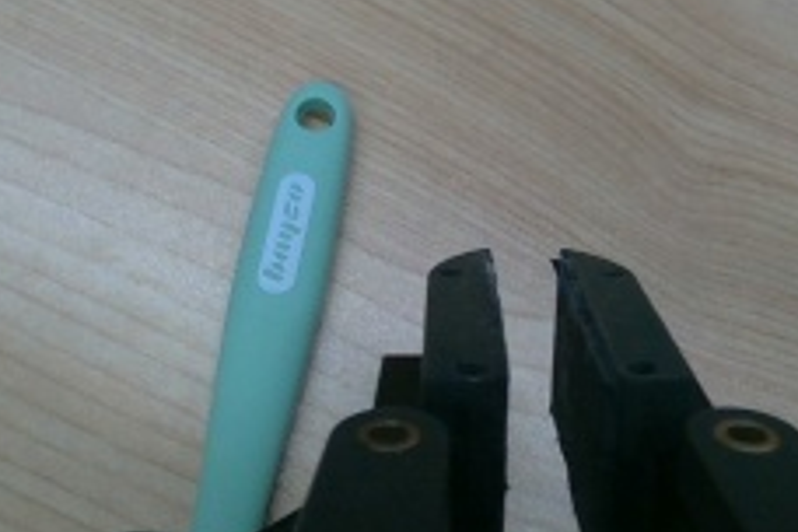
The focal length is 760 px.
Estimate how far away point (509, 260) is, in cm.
15.8
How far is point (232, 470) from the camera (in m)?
0.137
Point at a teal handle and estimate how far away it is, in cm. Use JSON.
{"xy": [278, 292], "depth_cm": 14.3}
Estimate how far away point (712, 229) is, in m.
0.165
